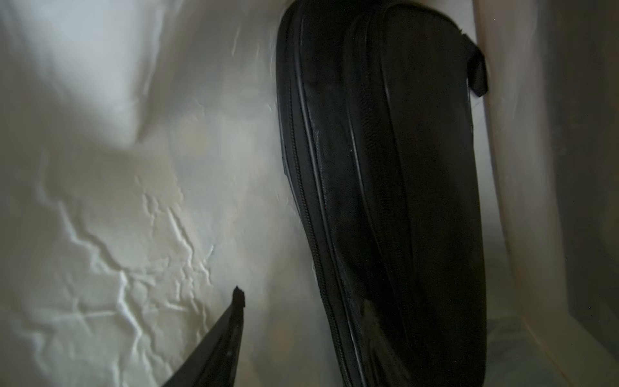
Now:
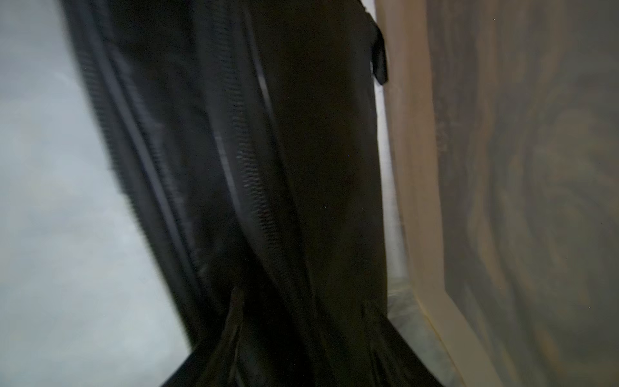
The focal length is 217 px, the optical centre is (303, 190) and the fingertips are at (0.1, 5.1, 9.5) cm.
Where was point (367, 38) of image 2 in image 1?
[463, 57]
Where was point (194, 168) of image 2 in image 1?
[334, 157]
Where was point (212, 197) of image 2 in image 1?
[343, 179]
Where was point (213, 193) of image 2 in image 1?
[344, 176]
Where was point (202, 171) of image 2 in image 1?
[338, 160]
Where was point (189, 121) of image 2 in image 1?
[333, 124]
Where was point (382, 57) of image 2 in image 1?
[481, 70]
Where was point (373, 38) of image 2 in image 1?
[469, 56]
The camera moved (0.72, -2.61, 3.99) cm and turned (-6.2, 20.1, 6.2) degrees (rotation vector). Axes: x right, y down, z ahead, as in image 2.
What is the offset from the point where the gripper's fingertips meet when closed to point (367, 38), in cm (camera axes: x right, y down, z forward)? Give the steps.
In image 1: (463, 57)
Lens distortion: small
With the camera's turn undone = (463, 57) rotated by (6.2, -20.1, -6.2) degrees = (359, 36)
Disparity in x = 359 - 367 = -8 px, too small to triangulate
Depth by eye ≈ 20.7 cm
Right of the camera ≈ 6.1 cm
Down from the camera ≈ -13.5 cm
Offset = (right, down, depth) - fingertips = (6.1, -13.5, 20.7) - (0.1, 5.1, 9.5) = (6.0, -18.6, 11.2) cm
Between the fingers? no
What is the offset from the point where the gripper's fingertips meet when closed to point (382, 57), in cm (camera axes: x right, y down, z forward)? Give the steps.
In image 1: (481, 70)
Lens distortion: small
With the camera's turn undone = (481, 70) rotated by (6.2, -20.1, -6.2) degrees = (373, 50)
Disparity in x = 373 - 382 = -9 px, too small to triangulate
Depth by eye ≈ 23.3 cm
Right of the camera ≈ 8.5 cm
Down from the camera ≈ -13.2 cm
Offset = (right, down, depth) - fingertips = (8.5, -13.2, 23.3) - (0.1, 5.1, 9.5) = (8.4, -18.3, 13.8) cm
Between the fingers? no
